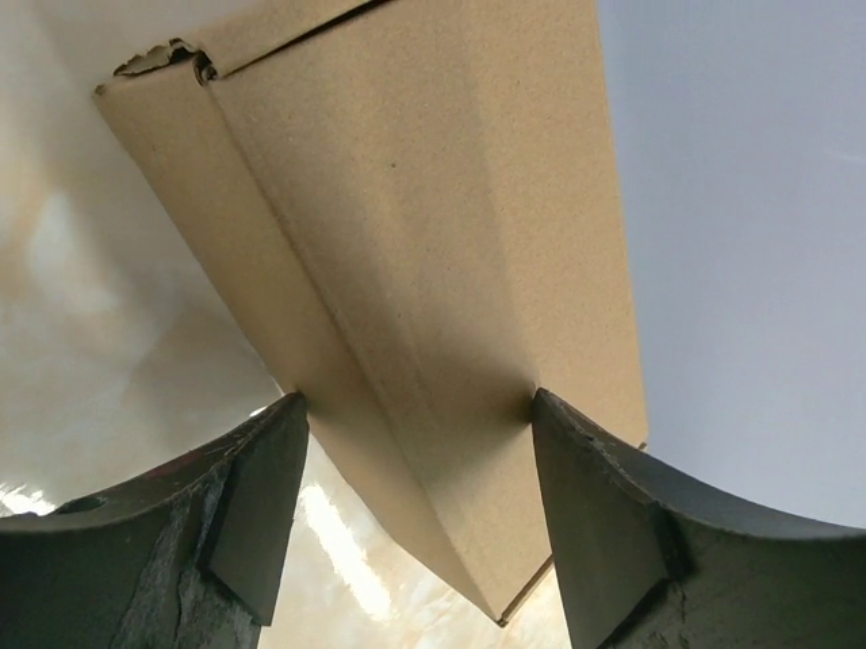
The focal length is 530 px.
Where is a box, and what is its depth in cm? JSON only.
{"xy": [383, 175], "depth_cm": 9.4}
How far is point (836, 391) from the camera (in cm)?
24.9
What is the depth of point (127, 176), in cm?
11.3
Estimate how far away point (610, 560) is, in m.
0.087
